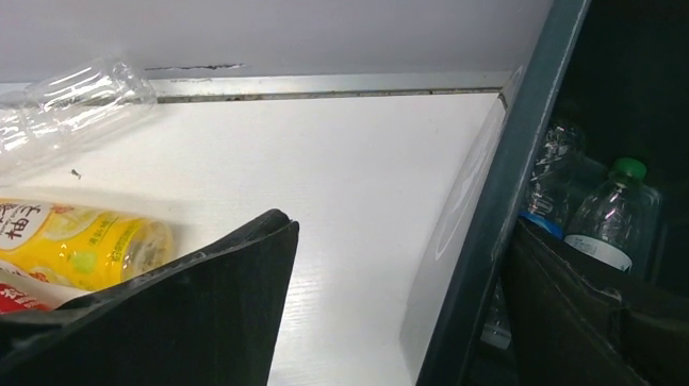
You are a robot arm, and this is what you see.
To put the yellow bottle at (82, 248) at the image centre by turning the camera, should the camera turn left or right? Left.
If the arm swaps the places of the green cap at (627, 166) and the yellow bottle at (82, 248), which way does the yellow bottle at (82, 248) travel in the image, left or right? Right.
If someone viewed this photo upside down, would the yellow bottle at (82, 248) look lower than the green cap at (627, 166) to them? No.
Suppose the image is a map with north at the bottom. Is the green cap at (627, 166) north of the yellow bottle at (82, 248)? No.
